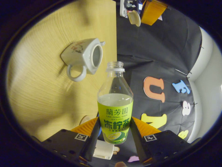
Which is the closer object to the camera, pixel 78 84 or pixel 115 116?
pixel 115 116

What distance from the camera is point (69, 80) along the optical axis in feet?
0.547

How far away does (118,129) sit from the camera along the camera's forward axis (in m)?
0.100

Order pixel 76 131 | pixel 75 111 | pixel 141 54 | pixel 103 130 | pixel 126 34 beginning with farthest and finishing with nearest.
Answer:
1. pixel 141 54
2. pixel 126 34
3. pixel 75 111
4. pixel 103 130
5. pixel 76 131

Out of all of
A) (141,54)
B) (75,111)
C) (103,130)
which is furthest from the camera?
(141,54)

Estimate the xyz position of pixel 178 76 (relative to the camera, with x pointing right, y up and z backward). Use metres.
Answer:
(1.134, 0.144, -0.872)

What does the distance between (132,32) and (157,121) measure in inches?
48.13

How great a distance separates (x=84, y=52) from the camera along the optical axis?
9.8 centimetres

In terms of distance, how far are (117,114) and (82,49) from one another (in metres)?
0.123

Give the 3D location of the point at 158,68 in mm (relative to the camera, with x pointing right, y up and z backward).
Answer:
(681, 256, -896)

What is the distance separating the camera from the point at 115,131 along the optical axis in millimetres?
101

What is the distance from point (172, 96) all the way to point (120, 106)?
95.3 cm

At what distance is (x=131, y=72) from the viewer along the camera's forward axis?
82.0cm

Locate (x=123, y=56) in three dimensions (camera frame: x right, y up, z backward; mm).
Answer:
(163, 425, -960)

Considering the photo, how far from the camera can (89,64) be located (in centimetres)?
11.6

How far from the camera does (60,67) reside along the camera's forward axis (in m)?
0.128

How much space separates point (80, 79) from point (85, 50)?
5.0 centimetres

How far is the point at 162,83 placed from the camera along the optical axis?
29.96 inches

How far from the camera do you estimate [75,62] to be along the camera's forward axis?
0.381 ft

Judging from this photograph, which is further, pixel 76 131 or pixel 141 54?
pixel 141 54

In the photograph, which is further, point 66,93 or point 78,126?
point 66,93

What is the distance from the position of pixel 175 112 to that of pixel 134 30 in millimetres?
1296

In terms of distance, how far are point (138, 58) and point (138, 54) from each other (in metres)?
0.074
